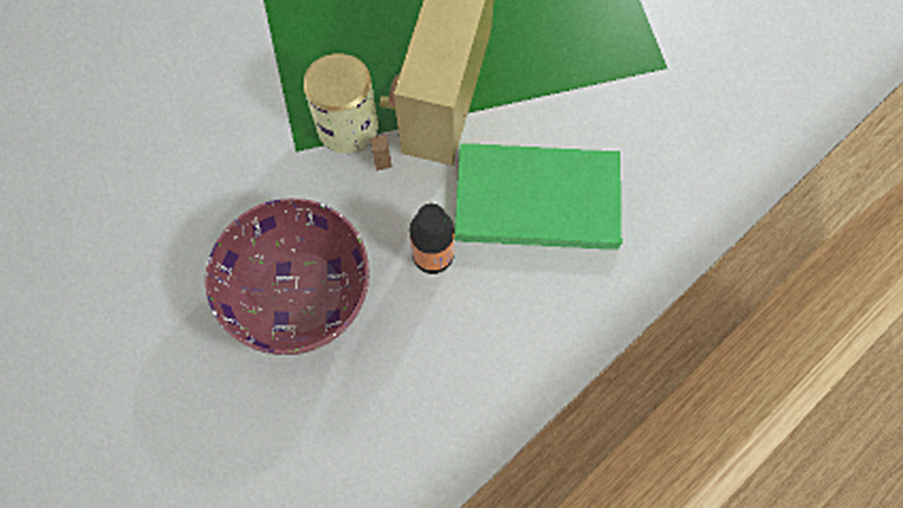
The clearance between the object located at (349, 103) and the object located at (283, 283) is 9.3 centimeters.
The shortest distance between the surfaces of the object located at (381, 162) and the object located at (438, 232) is 9.8 centimeters.
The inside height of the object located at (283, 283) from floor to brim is 6.9 centimeters.
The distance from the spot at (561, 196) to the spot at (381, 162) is 21.6 centimeters.
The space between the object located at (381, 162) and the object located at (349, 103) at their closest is 1.5 centimeters.
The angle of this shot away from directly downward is 19°.
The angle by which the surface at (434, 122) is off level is 90°.
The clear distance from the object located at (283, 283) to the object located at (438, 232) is 4.9 centimeters.
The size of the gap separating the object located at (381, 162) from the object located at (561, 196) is 8.0 centimeters.
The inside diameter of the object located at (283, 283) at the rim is 16.6 centimeters.
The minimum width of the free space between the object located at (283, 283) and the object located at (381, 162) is 8.9 centimeters.
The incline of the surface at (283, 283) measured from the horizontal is 0°.
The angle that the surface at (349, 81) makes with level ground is 0°.
